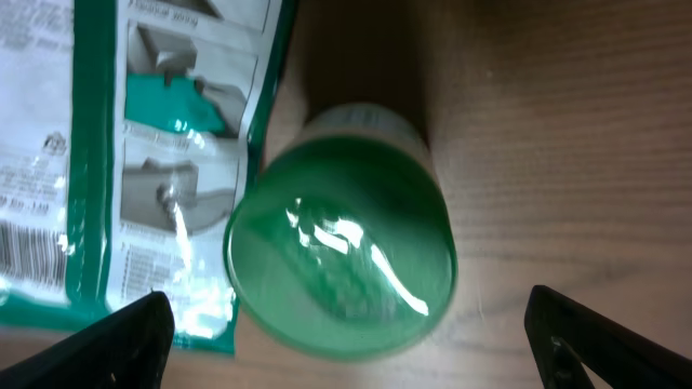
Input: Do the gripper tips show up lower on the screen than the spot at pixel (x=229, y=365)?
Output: no
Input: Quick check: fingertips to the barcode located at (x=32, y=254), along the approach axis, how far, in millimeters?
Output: 66 mm
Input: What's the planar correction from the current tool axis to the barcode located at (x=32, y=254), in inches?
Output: 6 in left / 1 in down
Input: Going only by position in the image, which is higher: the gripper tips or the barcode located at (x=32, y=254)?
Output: the barcode located at (x=32, y=254)
